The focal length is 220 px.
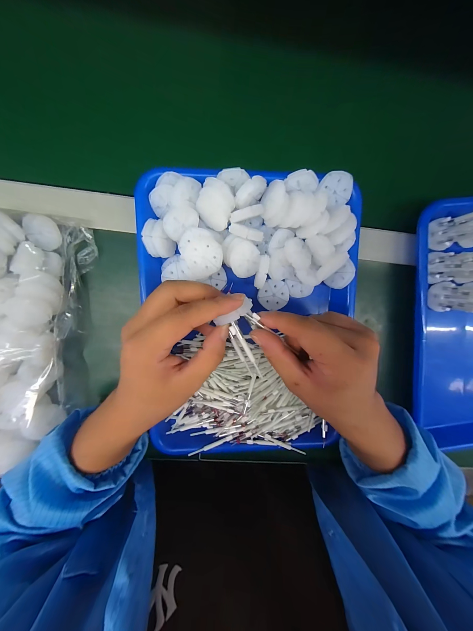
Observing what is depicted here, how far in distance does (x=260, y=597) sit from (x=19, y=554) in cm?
23.4

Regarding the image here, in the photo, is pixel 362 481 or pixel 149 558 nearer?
pixel 149 558

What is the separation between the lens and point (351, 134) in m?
0.61

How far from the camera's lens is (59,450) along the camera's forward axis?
206 mm

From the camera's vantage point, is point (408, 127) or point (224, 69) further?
point (224, 69)

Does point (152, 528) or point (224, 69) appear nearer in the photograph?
point (152, 528)

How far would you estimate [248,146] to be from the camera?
0.72m

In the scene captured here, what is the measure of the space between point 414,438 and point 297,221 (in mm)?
261

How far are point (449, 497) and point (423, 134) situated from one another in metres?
0.71

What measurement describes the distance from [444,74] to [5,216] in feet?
2.63

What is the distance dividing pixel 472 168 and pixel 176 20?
2.665ft

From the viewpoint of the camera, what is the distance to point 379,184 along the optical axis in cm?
61.8

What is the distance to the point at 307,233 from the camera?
9.41 inches

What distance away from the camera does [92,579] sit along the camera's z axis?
0.19 m

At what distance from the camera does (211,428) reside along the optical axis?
273 millimetres

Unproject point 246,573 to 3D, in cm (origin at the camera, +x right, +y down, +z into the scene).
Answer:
(1.1, 27.7, 23.1)

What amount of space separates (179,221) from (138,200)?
0.05 meters

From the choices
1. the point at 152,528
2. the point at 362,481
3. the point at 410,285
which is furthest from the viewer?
the point at 410,285

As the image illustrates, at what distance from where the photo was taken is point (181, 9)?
0.49 metres

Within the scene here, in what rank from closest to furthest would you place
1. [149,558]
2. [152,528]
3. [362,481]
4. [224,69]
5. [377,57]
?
[149,558]
[152,528]
[362,481]
[377,57]
[224,69]

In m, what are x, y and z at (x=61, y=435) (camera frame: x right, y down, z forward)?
(-0.174, 0.119, 0.214)

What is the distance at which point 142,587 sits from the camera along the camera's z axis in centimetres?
16.8

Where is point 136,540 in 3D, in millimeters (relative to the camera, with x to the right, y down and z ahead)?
(-86, 194, 185)
